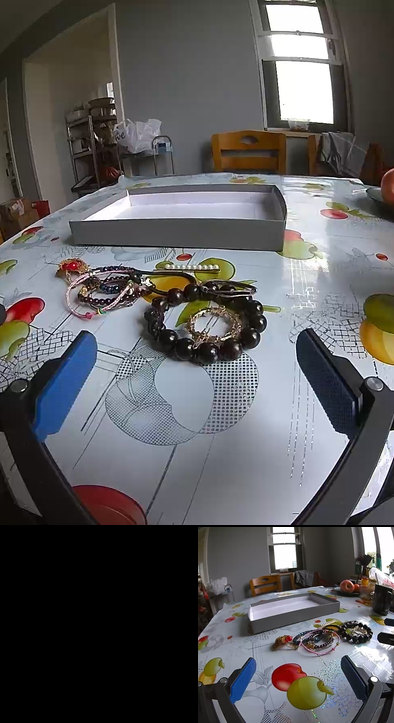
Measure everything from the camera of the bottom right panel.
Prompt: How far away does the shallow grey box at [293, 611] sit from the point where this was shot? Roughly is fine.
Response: 27 cm.

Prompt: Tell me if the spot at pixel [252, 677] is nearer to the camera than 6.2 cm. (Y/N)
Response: N.

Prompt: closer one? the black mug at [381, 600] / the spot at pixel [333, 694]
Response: The spot at pixel [333, 694].

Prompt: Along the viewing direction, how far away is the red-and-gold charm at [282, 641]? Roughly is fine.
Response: 20 cm.

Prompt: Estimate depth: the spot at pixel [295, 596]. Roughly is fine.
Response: 46 cm.

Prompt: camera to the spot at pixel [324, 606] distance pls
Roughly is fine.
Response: 31 cm.

